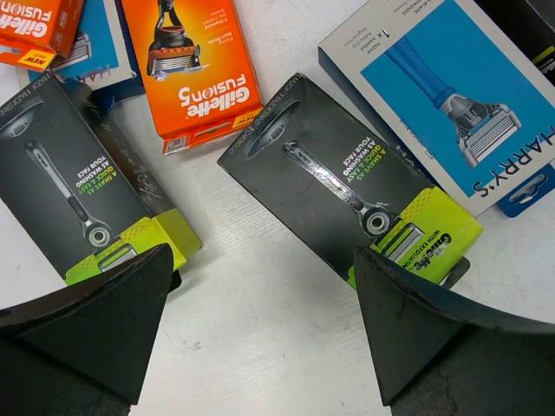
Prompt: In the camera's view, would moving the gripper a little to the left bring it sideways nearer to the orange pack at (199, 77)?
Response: yes

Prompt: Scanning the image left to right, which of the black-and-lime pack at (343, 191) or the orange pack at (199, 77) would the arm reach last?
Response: the black-and-lime pack

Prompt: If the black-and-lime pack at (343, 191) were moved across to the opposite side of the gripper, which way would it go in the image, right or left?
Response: left

